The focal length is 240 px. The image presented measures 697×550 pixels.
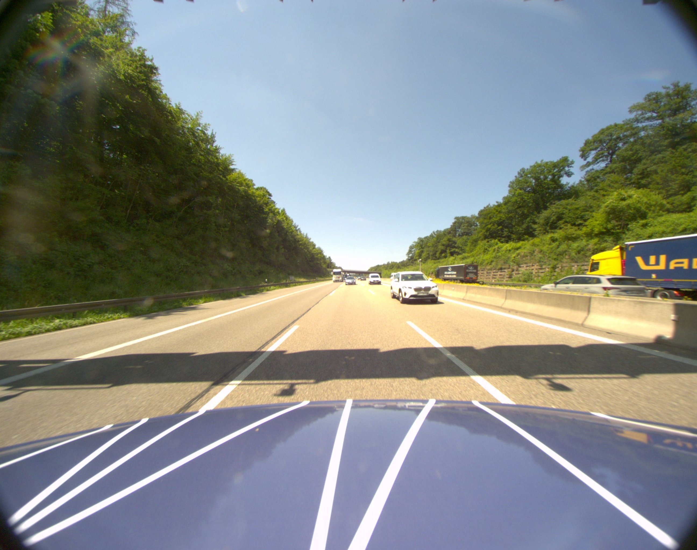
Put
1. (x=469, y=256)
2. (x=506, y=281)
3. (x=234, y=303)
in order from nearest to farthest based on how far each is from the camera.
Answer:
(x=234, y=303) → (x=506, y=281) → (x=469, y=256)

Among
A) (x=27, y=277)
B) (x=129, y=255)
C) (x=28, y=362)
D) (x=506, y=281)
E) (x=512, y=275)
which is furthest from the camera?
(x=512, y=275)

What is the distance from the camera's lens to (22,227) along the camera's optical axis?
13415 millimetres

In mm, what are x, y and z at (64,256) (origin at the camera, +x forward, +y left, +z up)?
(13324, 15562, 1139)

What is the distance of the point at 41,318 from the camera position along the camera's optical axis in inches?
310

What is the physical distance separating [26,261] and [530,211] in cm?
8798

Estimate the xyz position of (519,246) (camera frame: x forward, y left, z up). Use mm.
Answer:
(44848, -31020, 5656)

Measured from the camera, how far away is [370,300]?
15340 millimetres

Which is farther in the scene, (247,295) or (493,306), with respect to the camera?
(247,295)

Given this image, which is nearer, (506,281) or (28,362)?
(28,362)

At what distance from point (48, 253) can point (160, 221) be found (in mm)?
18914

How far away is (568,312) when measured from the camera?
278 inches

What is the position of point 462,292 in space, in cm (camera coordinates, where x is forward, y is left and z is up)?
(1392, -641, -85)

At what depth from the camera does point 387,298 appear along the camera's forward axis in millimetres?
16331

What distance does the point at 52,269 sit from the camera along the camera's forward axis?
12174 millimetres

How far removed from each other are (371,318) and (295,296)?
1205cm

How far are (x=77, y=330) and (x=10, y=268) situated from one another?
20.6 ft

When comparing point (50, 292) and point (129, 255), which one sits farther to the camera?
point (129, 255)

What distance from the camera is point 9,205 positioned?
42.3 feet

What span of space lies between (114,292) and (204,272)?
10981 mm

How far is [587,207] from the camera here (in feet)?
180

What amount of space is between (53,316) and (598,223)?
4633 cm

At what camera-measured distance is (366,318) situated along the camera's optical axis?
923 cm
